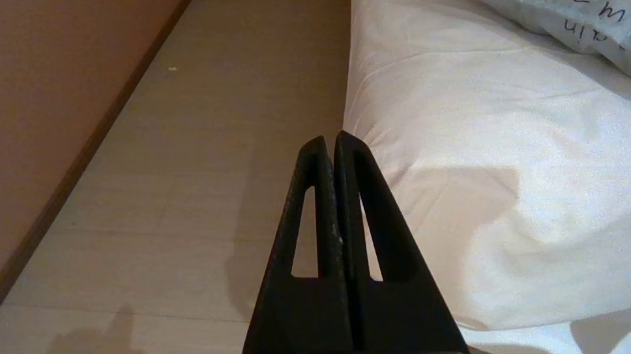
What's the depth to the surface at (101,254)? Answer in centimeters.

About 94.1cm.

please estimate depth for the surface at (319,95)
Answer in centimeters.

131.4cm.

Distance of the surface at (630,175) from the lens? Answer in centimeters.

Looks like 38.5cm.

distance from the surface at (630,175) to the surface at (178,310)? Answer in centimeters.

approx 78.1cm

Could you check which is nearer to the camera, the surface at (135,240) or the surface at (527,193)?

Pretty sure it's the surface at (527,193).

